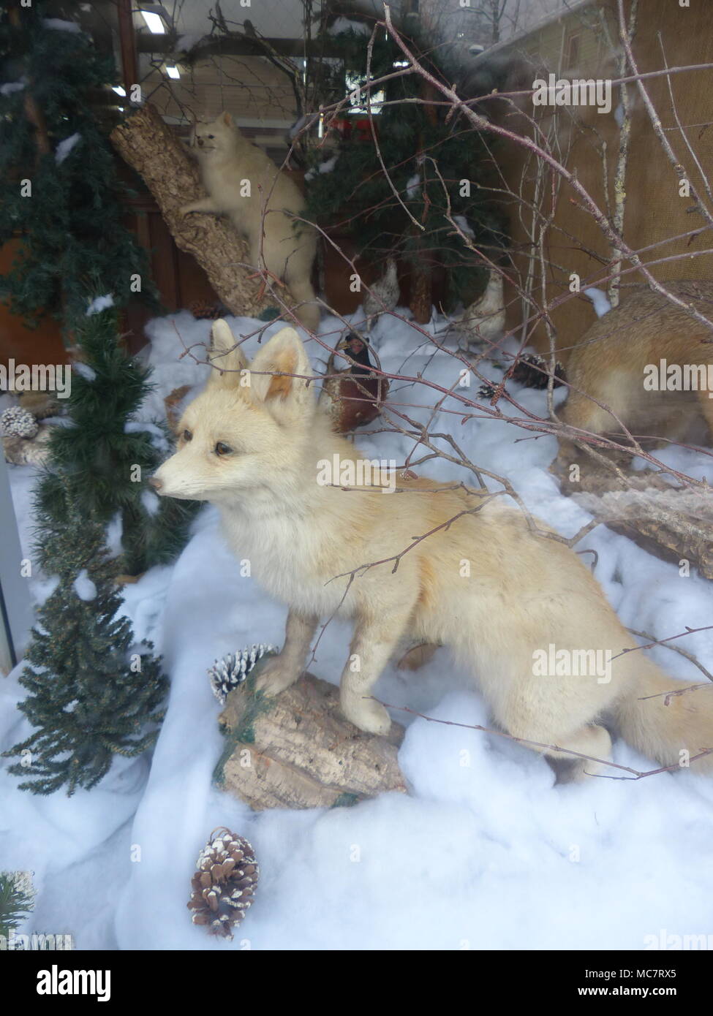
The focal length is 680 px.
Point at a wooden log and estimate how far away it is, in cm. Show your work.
Location: (181, 190)
Edge pixels: (130, 117), (257, 316)
Size in pixels = √((257 - 130)² + (316 - 117)²) = 236 px
True size ≈ 55.0 cm
Distance from the camera = focal length × true size / size in pixels = 680 × 55.0 / 236 = 158.5 cm
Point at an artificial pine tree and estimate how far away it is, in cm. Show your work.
Location: (409, 174)
Edge pixels: (350, 30), (466, 304)
Size in pixels = √((466 - 350)² + (304 - 30)²) = 298 px
True size ≈ 59.3 cm
Distance from the camera = focal length × true size / size in pixels = 680 × 59.3 / 298 = 135.3 cm
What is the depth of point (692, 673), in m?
1.145
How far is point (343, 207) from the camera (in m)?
1.415
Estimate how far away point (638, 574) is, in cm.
123.4
